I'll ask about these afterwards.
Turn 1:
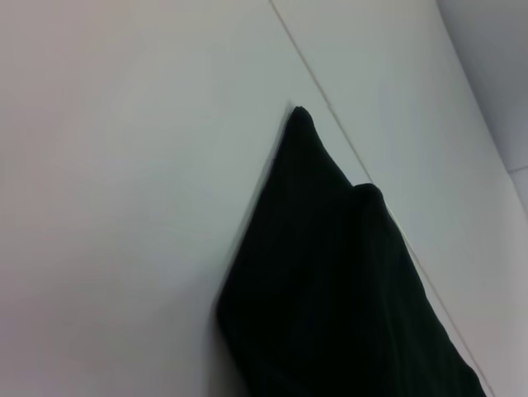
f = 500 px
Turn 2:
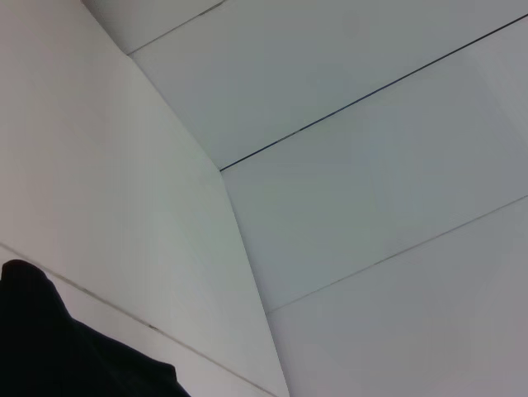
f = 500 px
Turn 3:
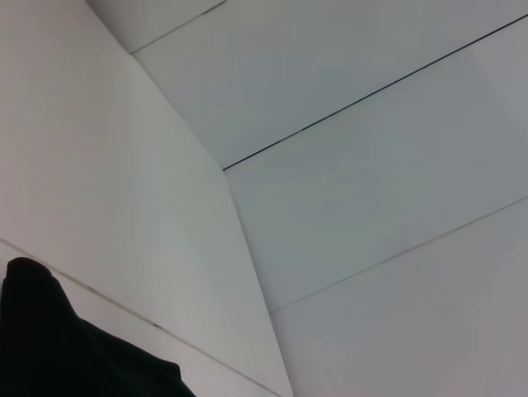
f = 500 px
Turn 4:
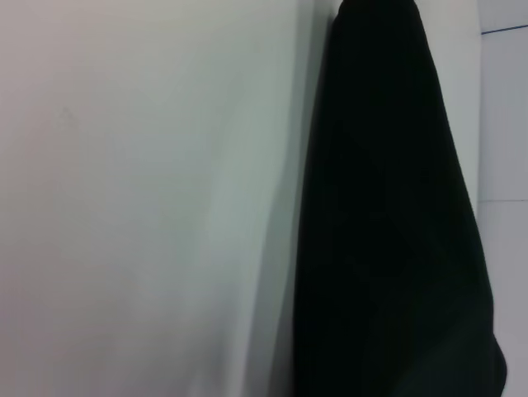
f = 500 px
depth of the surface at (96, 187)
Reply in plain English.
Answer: It's about 13.3 cm away.
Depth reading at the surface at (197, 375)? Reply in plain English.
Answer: Around 16.8 cm.
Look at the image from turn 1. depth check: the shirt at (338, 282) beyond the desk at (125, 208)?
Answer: Yes.
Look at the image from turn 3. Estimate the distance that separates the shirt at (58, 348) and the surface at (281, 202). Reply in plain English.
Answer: Close to 79.5 cm.
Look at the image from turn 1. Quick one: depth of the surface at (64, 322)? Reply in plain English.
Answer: Estimated at 14.3 cm.
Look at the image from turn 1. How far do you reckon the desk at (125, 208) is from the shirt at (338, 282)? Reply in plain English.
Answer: It's about 13.8 cm.
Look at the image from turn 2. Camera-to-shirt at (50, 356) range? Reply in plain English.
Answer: Roughly 35.3 cm.
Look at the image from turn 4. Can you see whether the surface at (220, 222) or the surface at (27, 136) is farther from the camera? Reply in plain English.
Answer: The surface at (220, 222) is the farther one.
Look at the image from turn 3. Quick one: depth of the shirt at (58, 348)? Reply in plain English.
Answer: Roughly 35.5 cm from the viewpoint.
